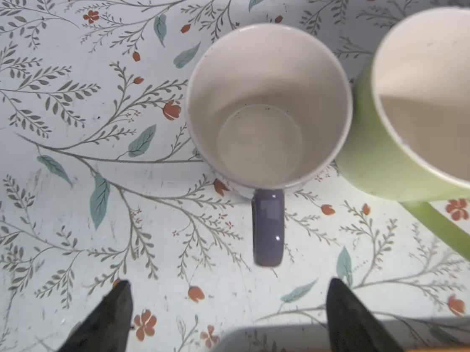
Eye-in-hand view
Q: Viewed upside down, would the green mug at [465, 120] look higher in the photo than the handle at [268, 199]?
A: No
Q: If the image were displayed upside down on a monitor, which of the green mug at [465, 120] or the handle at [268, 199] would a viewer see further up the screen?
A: The handle
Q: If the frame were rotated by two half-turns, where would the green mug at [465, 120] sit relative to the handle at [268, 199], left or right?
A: Right
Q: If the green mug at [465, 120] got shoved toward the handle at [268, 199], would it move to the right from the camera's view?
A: No
